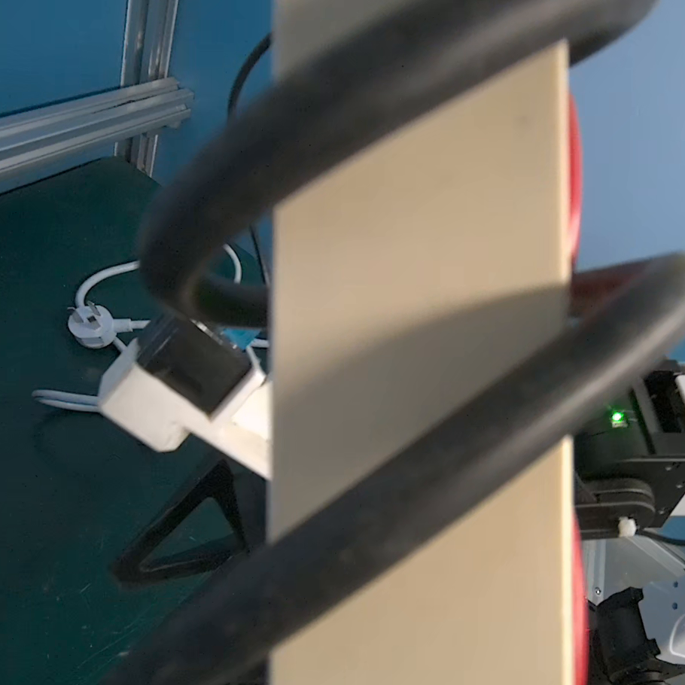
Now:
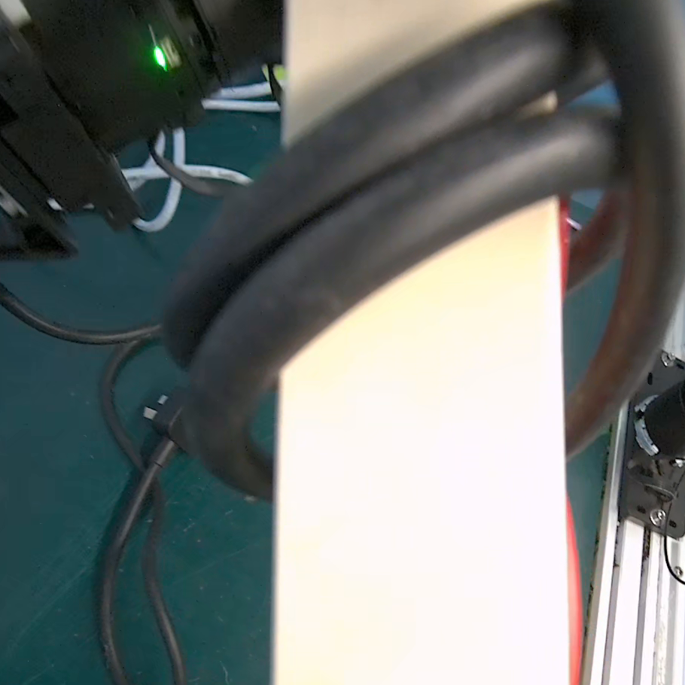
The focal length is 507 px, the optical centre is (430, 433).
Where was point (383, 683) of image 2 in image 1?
out of view
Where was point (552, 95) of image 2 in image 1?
moved
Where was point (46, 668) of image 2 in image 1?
out of view
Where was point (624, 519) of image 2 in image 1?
out of view
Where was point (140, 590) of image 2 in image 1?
out of view
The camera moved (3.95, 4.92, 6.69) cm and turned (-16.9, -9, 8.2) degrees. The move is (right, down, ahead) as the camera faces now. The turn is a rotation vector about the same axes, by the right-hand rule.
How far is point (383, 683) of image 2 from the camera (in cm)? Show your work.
Same point in image 1: out of view, so can't triangulate
Depth ≈ 5.4 cm
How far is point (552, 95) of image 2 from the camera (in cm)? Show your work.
Same point in image 1: it moved, so can't triangulate
Depth ≈ 5.5 cm
